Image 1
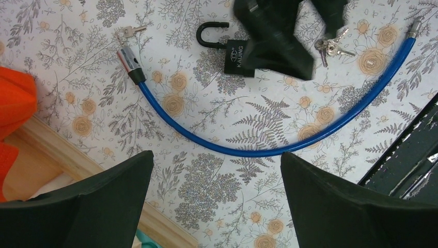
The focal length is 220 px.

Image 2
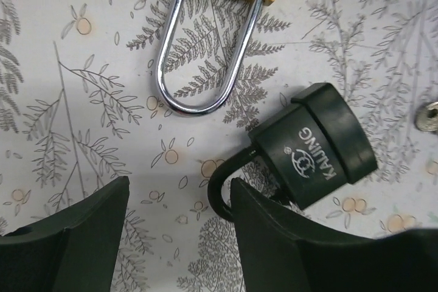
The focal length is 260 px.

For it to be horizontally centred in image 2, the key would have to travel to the left.
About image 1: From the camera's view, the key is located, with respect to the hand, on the left.
